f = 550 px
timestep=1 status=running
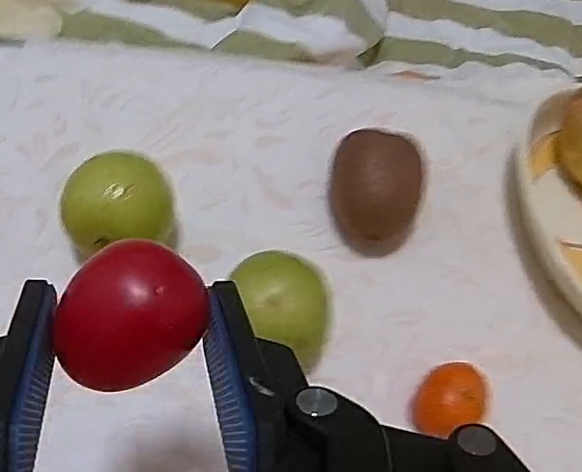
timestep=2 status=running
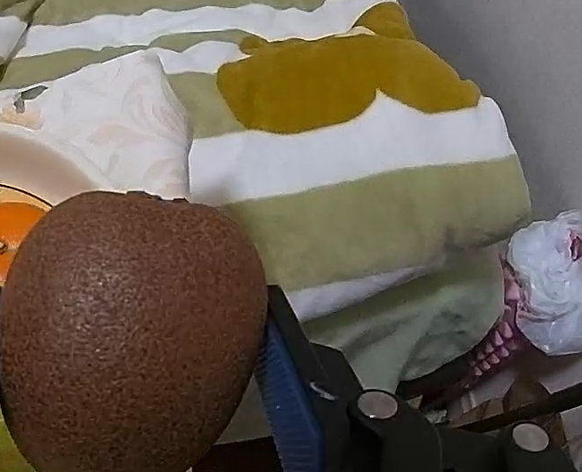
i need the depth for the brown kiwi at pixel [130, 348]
83 mm.
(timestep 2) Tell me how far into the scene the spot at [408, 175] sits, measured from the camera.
405 mm.
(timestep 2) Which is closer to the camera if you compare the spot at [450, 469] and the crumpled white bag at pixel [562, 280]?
The spot at [450, 469].
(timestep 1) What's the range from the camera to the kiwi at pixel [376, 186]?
270 mm.
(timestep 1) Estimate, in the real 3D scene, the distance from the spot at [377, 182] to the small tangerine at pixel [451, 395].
108 mm.
